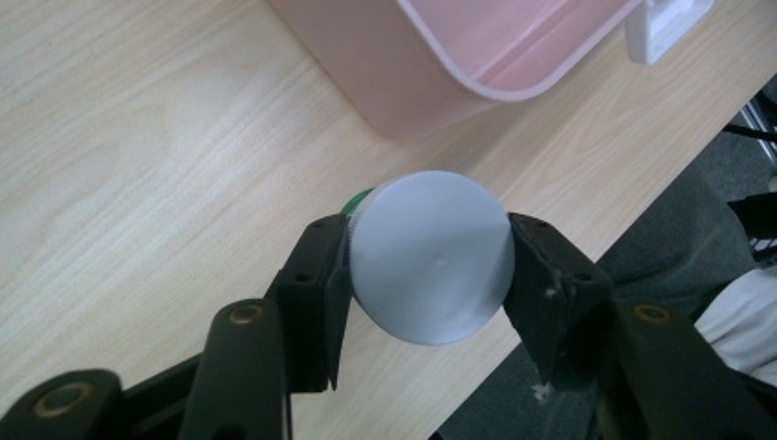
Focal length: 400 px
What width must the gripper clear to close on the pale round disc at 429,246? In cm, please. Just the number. 3.8
